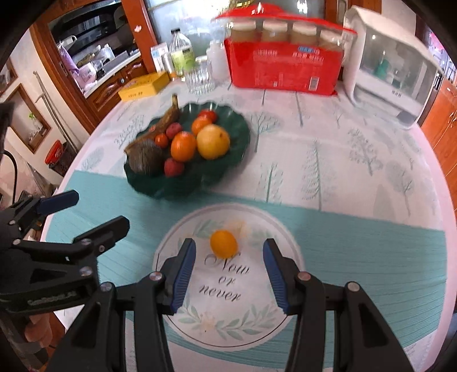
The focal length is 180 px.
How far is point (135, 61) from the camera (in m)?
1.116
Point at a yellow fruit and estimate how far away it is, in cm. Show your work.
Location: (213, 140)
Opposite edges: (196, 143), (230, 140)
Size in the image = sqrt((230 - 196)**2 + (143 - 140)**2) = 34 px
Physical size ~ 5.2 cm
Distance = focal length * physical size / size in the image = 180 * 5.2 / 34 = 27.5 cm
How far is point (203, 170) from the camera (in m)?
0.276
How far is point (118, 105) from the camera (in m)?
0.496
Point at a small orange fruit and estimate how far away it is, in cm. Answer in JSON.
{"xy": [184, 142], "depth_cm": 24.6}
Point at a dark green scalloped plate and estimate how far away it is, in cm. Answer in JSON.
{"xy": [202, 173], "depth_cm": 27.2}
